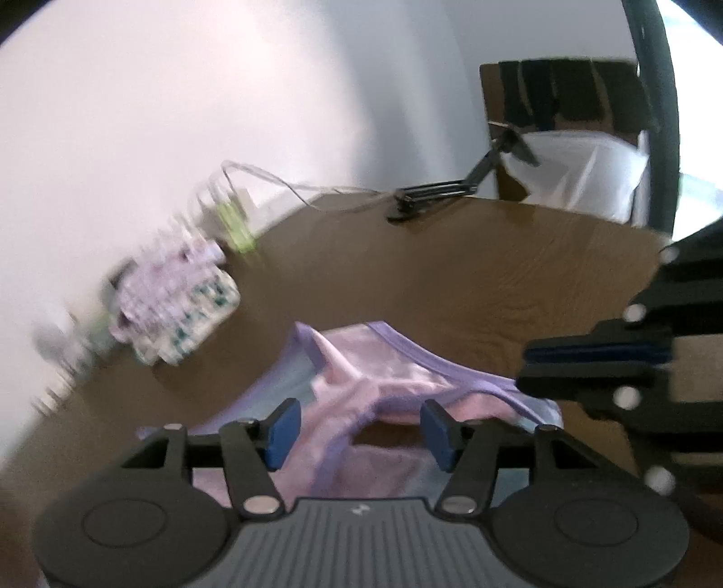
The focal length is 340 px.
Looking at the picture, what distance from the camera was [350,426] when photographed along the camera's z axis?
16.9cm

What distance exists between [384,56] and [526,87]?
0.37 meters

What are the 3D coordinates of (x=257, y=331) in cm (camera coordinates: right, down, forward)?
(-10.4, 0.4, 32.5)

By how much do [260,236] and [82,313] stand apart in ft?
1.20

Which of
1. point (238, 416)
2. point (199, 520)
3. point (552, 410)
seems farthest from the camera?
point (238, 416)

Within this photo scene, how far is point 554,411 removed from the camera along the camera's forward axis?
0.490 ft

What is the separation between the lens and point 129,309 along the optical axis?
30.7 centimetres

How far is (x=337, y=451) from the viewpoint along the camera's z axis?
0.547ft

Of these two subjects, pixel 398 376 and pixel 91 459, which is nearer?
pixel 398 376

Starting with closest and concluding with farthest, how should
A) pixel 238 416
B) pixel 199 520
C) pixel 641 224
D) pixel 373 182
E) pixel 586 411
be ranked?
pixel 199 520 → pixel 586 411 → pixel 238 416 → pixel 641 224 → pixel 373 182

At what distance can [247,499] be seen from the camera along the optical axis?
2.37 inches

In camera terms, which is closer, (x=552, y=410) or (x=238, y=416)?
(x=552, y=410)

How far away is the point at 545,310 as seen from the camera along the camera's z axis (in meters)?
0.22

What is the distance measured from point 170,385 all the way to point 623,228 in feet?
1.62

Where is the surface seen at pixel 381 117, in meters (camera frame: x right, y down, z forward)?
(0.048, -0.521, 0.725)

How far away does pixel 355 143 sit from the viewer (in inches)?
27.88

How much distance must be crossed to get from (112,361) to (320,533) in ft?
1.75

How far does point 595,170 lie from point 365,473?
60.3 cm

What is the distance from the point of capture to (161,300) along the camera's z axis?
32.9 centimetres

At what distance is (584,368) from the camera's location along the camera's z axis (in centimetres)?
8.9

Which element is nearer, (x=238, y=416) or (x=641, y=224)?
(x=238, y=416)

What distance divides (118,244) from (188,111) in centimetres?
27.1

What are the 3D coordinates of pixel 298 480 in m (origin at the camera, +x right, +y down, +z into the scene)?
(-0.034, 0.081, 0.164)
